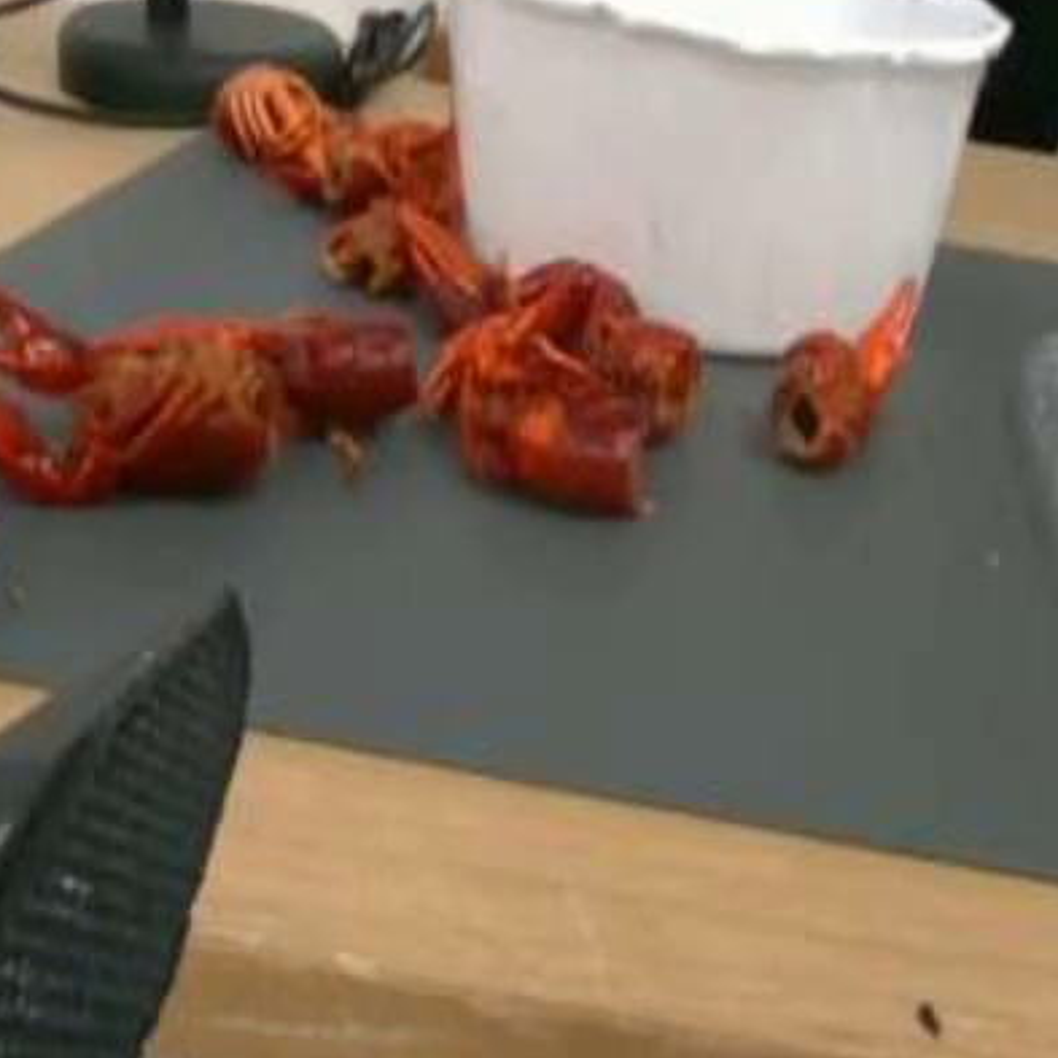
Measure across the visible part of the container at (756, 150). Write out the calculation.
Physical size ≈ 18.2 cm
Edge pixels: (454, 84), (949, 192)
Size in pixels = √((949 − 454)² + (192 − 84)²) = 507 px
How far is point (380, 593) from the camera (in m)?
0.32
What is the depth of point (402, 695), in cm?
28.7
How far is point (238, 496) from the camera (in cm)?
35.1
